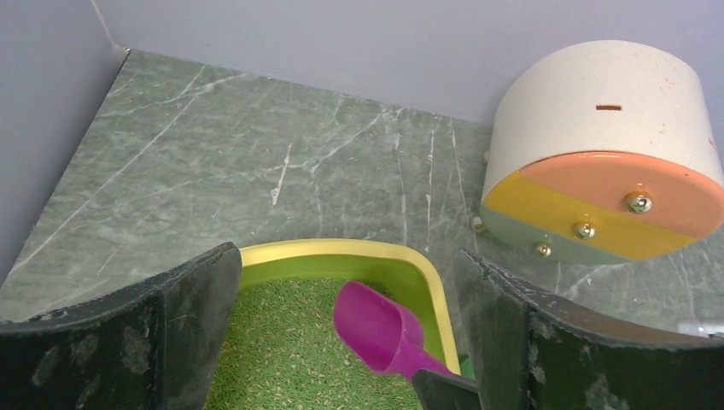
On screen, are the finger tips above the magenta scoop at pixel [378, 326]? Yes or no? Yes.
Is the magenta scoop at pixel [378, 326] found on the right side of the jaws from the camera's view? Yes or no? Yes.
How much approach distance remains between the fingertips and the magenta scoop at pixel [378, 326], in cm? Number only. 4.3
